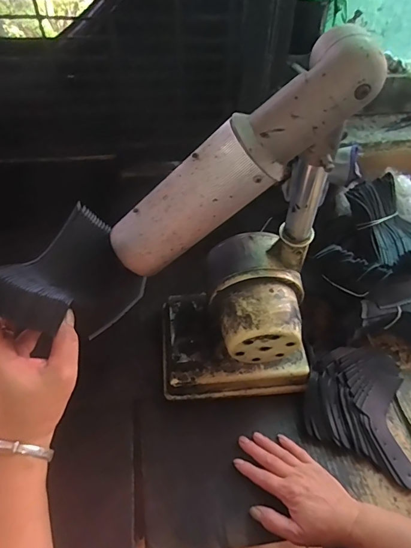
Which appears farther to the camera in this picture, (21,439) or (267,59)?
(267,59)

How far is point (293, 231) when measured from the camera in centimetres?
44.8

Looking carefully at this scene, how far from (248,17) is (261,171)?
0.32 meters

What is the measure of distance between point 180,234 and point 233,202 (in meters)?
0.06

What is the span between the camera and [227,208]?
33.6 cm

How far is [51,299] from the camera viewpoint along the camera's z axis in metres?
0.30

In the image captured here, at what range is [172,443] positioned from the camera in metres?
0.57

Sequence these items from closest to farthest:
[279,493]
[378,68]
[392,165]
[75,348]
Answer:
[378,68] → [75,348] → [279,493] → [392,165]

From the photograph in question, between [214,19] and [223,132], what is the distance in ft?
1.03

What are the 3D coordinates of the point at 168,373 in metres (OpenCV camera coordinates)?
(-0.054, 0.144, 0.567)

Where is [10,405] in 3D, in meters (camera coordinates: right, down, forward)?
(-0.150, 0.100, 0.301)

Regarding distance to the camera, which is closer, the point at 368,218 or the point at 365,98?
the point at 365,98

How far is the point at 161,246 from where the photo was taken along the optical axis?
0.36 m

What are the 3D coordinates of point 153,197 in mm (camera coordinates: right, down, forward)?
(-47, -69, 353)

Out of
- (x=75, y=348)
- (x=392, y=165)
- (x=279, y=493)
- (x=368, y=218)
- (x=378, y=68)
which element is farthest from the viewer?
(x=392, y=165)

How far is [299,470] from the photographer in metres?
0.50

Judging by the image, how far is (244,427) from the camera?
58.6 centimetres

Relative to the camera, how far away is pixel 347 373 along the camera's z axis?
589 millimetres

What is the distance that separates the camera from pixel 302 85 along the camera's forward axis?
0.28 meters

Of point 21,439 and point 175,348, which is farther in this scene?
point 175,348

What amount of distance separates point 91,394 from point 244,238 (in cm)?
31.2

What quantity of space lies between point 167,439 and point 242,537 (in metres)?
0.16

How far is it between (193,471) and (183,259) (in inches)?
13.09
